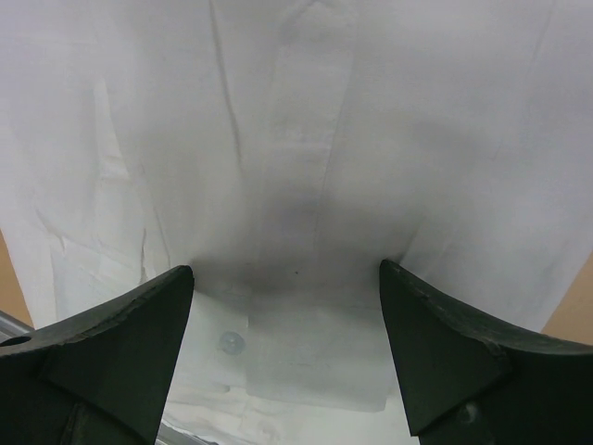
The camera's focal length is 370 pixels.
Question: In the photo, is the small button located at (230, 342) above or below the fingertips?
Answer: In the photo, the small button located at (230, 342) is below the fingertips.

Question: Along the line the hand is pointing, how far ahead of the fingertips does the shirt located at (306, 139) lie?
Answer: 2.0 centimetres along the approach axis.

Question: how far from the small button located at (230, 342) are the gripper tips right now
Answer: My estimate: 5.3 centimetres.

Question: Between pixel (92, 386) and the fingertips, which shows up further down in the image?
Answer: In the image, pixel (92, 386) appears further down.

